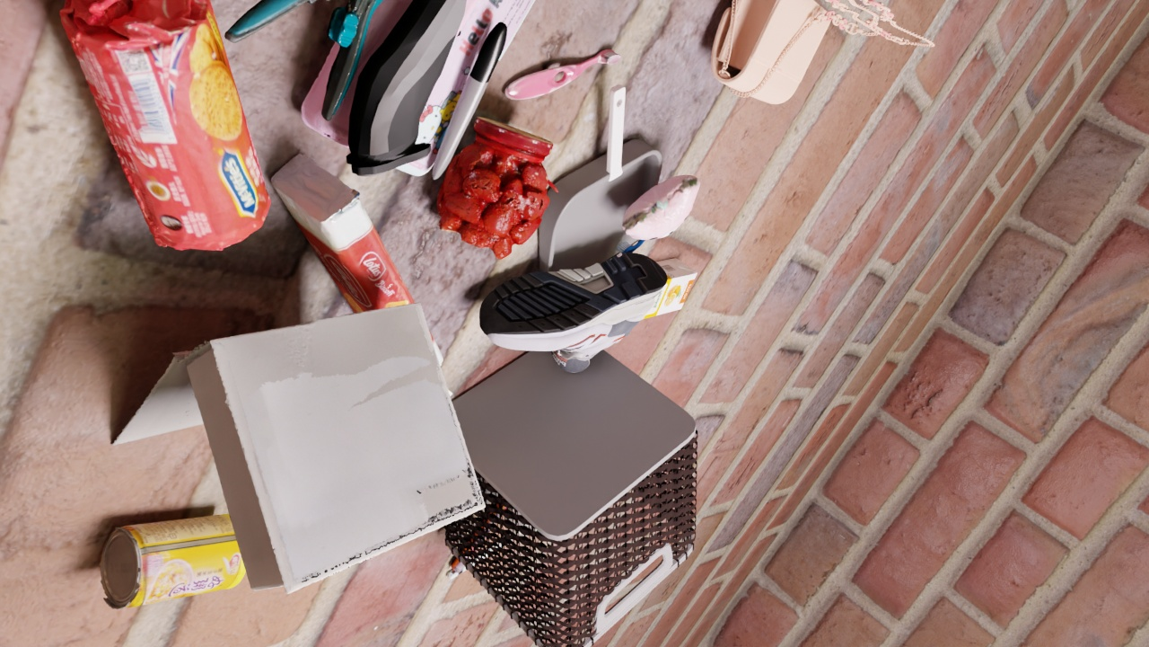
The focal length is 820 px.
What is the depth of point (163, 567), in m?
0.679
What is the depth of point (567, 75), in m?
0.739
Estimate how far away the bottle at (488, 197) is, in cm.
72.5
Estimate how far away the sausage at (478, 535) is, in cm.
114.8
